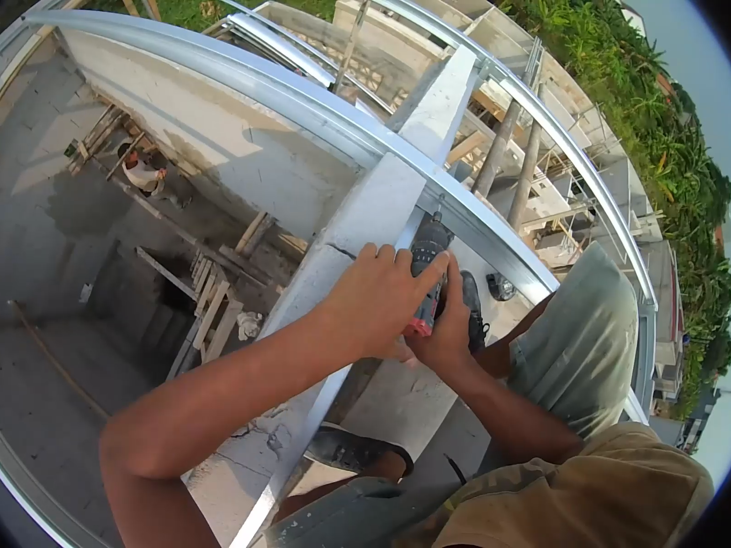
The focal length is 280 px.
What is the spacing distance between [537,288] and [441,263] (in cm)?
39.4

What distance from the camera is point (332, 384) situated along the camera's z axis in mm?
342

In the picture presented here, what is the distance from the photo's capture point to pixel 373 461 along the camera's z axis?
48.1cm

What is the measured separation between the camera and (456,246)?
686 mm

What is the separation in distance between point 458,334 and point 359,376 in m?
0.38

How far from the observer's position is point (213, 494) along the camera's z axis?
0.20 m

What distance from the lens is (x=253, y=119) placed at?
0.71 metres

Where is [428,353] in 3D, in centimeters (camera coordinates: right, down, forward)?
(7.7, 9.7, 32.8)

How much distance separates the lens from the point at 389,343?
0.25 m

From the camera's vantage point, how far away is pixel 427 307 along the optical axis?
30.6 centimetres

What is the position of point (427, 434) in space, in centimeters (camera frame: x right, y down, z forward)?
(16.6, 41.8, 63.3)

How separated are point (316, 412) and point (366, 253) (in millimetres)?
208

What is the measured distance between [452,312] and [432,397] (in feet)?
1.39

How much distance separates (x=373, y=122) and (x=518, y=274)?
41.1cm

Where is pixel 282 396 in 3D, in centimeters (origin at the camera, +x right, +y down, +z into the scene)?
(-6.1, 9.4, 19.2)

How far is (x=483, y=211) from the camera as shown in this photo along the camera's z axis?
42.8 centimetres

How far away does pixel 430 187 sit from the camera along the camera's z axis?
1.528ft

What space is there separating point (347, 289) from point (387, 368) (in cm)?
42.5
